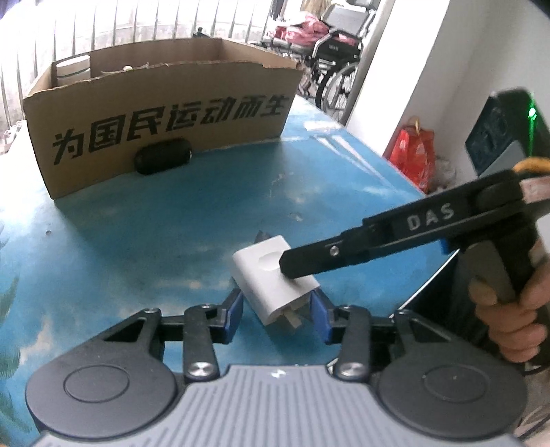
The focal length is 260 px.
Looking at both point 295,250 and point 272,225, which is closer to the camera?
point 295,250

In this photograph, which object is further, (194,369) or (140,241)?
(140,241)

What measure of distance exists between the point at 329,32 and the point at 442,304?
1510mm

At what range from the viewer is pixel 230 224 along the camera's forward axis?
22.5 cm

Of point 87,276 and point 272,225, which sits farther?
point 272,225

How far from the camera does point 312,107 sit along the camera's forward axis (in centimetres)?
49.7

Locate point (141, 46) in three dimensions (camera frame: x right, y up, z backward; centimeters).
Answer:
(-21.9, 30.8, -28.7)

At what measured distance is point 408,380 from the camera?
0.05 meters

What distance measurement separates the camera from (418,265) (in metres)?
0.25

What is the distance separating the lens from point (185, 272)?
18.2 cm

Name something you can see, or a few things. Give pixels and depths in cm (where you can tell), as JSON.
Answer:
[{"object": "cardboard box", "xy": [165, 113], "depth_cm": 21.6}, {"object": "blue table", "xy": [103, 240], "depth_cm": 17.9}, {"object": "red bag", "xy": [416, 154], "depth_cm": 105.8}, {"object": "white charger", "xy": [271, 282], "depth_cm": 15.2}, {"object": "black oval case", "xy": [163, 160], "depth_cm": 24.0}, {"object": "white cup", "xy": [73, 70]}]

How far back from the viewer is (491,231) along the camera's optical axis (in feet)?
0.29

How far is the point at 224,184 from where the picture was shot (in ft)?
0.85

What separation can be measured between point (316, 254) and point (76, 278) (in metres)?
0.18

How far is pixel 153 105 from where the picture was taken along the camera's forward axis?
20.0 cm

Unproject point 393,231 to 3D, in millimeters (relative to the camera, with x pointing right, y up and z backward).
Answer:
(52, 2, -106)

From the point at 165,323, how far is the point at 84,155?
0.20 m
